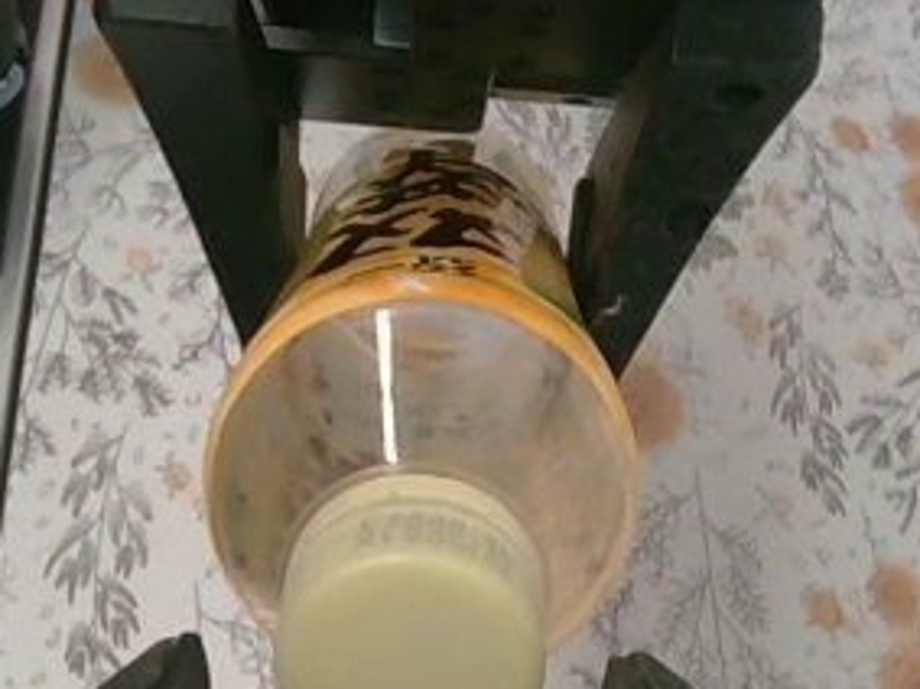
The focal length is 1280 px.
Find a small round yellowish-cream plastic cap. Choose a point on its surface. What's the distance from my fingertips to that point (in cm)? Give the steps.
Where the fingertips would meet: at (401, 676), depth ≈ 14.9 cm
Small round yellowish-cream plastic cap: at (414, 599), depth ≈ 13.4 cm
Forward = object depth - fingertip depth = 13.4 - 14.9 = -1.5 cm
Right of the fingertips ≈ 0.2 cm
Down from the fingertips ≈ -1.0 cm
Straight-line distance = sqrt(forward^2 + right^2 + down^2) = sqrt((-1.5)^2 + 0.2^2 + (-1.0)^2) = 1.8 cm
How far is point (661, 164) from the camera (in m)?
0.206
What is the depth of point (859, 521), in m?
0.564
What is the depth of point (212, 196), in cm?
22.1
